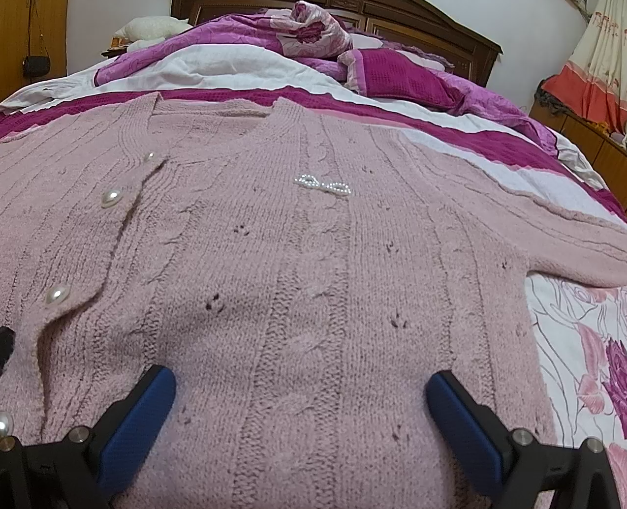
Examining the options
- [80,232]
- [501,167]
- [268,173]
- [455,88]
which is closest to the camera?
[80,232]

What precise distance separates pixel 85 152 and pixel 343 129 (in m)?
0.240

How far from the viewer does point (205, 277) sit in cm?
11.6

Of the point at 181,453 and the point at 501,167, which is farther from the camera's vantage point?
the point at 501,167

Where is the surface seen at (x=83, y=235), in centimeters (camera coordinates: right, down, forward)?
(-11.3, -1.2, 11.8)

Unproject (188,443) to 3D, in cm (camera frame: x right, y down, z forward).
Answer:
(-3.7, 5.6, 7.1)

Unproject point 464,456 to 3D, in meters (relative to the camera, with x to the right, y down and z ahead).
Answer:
(0.046, 0.058, 0.066)

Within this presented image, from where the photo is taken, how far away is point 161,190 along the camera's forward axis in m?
0.157

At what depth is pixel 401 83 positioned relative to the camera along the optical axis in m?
0.535

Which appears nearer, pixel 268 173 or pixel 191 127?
pixel 268 173

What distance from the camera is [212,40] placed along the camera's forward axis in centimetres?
50.1

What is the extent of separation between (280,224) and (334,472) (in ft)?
0.379

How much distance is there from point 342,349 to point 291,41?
28.23 inches

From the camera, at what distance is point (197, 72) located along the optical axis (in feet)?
1.506

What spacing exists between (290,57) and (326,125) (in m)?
0.479

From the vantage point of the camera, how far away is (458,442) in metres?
0.071

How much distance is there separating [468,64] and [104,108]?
202.8 centimetres

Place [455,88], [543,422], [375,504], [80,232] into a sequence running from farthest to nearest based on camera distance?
1. [455,88]
2. [80,232]
3. [543,422]
4. [375,504]

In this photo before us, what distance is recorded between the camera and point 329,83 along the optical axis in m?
0.547

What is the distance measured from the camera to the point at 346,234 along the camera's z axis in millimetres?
155

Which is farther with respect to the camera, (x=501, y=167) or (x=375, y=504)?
(x=501, y=167)

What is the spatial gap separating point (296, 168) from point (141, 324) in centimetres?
15.0

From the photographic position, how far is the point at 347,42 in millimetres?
687
